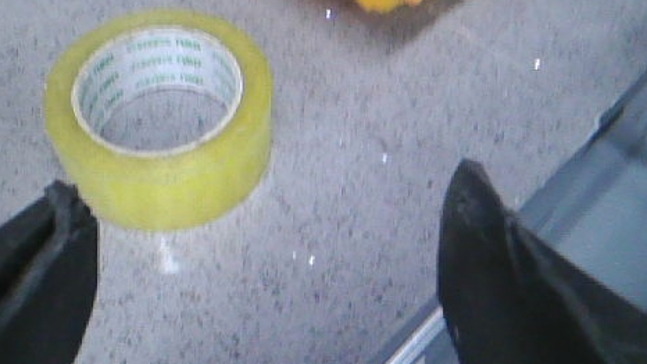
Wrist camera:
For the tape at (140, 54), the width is 10.6 cm.
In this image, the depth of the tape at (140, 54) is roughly 36.9 cm.
